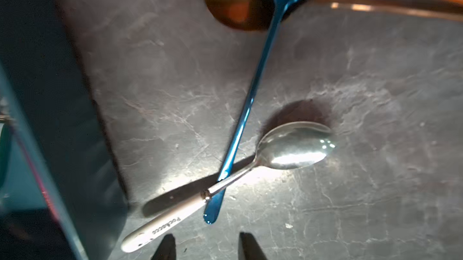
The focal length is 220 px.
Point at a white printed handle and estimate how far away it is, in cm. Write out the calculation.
Pixel: (170, 218)
Opposite edges: (121, 248), (203, 199)
Apparent size = sqrt((203 - 121)^2 + (248 - 199)^2) = 96 px
True size ≈ 8.1 cm
Distance = focal length * true size / apparent size = 220 * 8.1 / 96 = 18.6 cm
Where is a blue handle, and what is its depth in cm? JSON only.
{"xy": [213, 206], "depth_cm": 17.7}
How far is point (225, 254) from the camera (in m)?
0.194
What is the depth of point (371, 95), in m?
0.136
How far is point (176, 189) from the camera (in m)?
0.181
